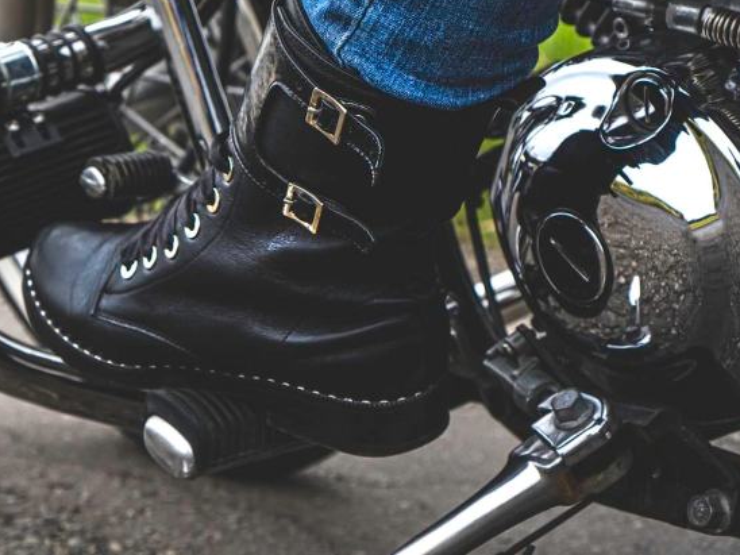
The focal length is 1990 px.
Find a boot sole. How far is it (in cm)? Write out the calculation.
Location: (276, 396)
Opposite edges: (37, 335), (442, 432)
Span in the image = sqrt((442 - 37)^2 + (432 - 335)^2) = 416 px
True span: about 27.4 cm
Distance = focal length * true span / span in the image = 1990 * 27.4 / 416 = 131.1 cm
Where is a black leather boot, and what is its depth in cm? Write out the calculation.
Location: (284, 258)
Opposite edges: (85, 372), (486, 120)
Span in the image = sqrt((486 - 85)^2 + (372 - 120)^2) = 474 px
True span: about 30.5 cm
Distance = focal length * true span / span in the image = 1990 * 30.5 / 474 = 128.0 cm
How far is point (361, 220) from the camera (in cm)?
123.5
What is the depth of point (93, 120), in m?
1.570
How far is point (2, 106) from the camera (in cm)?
150.7
